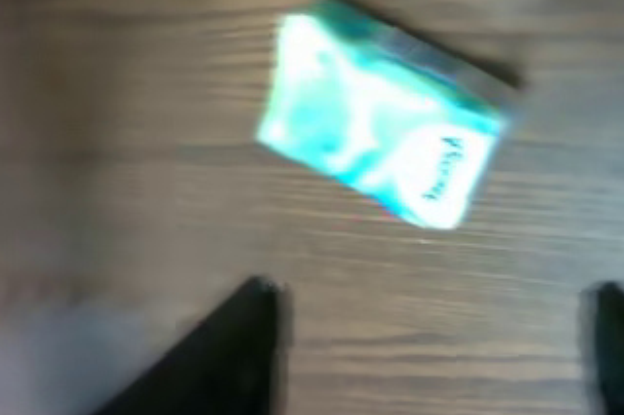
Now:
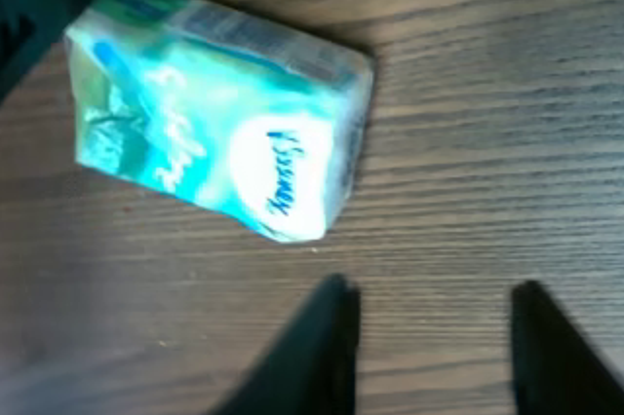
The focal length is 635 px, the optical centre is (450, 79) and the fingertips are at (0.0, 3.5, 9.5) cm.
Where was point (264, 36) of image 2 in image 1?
[446, 63]
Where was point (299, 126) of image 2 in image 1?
[466, 137]
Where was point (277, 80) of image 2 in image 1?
[457, 99]
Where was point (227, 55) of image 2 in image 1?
[420, 74]
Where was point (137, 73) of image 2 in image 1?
[342, 76]
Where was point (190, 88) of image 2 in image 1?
[385, 95]
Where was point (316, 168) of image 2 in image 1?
[469, 172]
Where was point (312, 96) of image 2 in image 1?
[482, 115]
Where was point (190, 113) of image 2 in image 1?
[376, 114]
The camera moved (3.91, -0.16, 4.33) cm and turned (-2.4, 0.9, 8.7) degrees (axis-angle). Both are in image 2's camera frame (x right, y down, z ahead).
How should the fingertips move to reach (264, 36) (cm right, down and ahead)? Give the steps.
In image 1: (446, 63)
Lens distortion: small
Without the rotation = (446, 63) rotated by (2.4, -0.9, -8.7) degrees = (432, 38)
Shift in x = 432 − 264 = 168 px
Pixels from centre = 432 − 450 = -18 px
Depth = (focal length × move right − pixels from centre × move ahead) / shift = (635 × 3.91 − (-18) × 4.33) / 168 = (2482.85 − (-77.94)) / 168 = 2560.79 / 168 = 15.2 cm
Right of the camera = (x − centre x) × depth / focal length = (264 − 450) × 15.2 / 635 = -4.5 cm
Down from the camera = (y − centre y) × depth / focal length = (36 − 79) × 15.2 / 635 = -1.0 cm
Offset = (right, down, depth) − fingertips = (-4.5, -1.0, 15.2) − (0.0, 3.5, 9.5) = (-4.5, -4.5, 5.7) cm
If I closed now, would that point be between the fingertips? no
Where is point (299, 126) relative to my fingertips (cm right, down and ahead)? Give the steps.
In image 1: (466, 137)
Lens distortion: small
Without the rotation = (466, 137) rotated by (2.4, -0.9, -8.7) degrees = (463, 108)
Shift in x = 463 − 299 = 164 px
Pixels from centre = 463 − 450 = 13 px
Depth = (focal length × move right − pixels from centre × move ahead) / shift = (635 × 3.91 − 13 × 4.33) / 164 = (2482.85 − 56.29) / 164 = 2426.56 / 164 = 14.8 cm
Right of the camera = (x − centre x) × depth / focal length = (299 − 450) × 14.8 / 635 = -3.5 cm
Down from the camera = (y − centre y) × depth / focal length = (126 − 79) × 14.8 / 635 = 1.1 cm
Offset = (right, down, depth) − fingertips = (-3.5, 1.1, 14.8) − (0.0, 3.5, 9.5) = (-3.5, -2.4, 5.3) cm
If I closed now, would that point be between the fingertips? no
